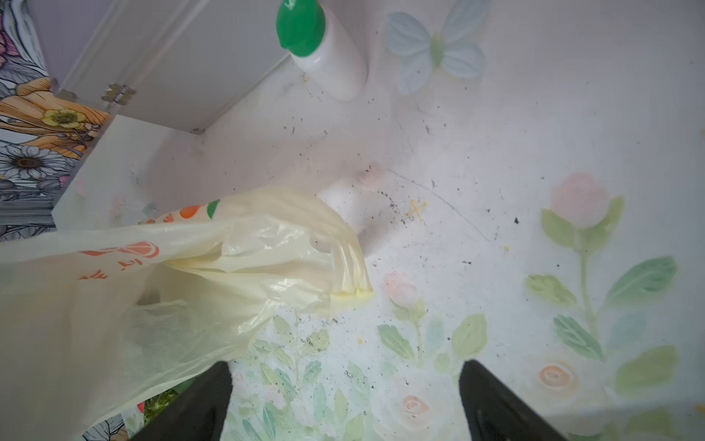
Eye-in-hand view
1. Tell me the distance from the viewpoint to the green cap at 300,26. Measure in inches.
7.8 in.
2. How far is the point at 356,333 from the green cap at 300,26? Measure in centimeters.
31.1 cm.
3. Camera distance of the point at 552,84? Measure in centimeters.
22.1 cm.
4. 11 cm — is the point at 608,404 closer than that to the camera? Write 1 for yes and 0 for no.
0
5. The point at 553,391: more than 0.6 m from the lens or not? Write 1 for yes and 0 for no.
0
